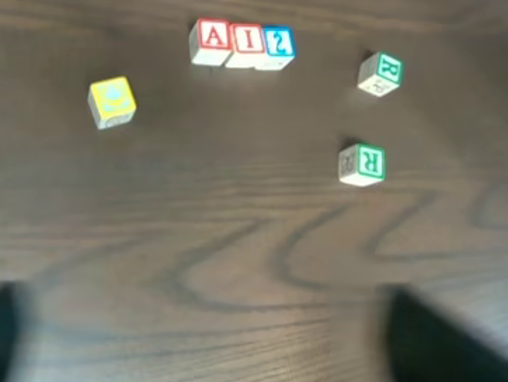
What's the depth to the white cube at (381,75)?
A: 18in
B: 9in
C: 4in
D: 2in
A
Compared to 1in, is the white cube at (381,75) wider?
A: Yes
B: No
A
